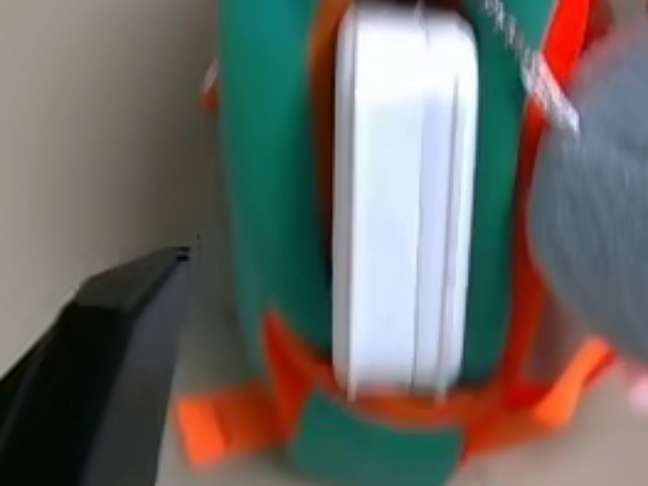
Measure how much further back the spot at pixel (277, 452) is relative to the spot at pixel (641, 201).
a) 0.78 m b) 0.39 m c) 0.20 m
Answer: c
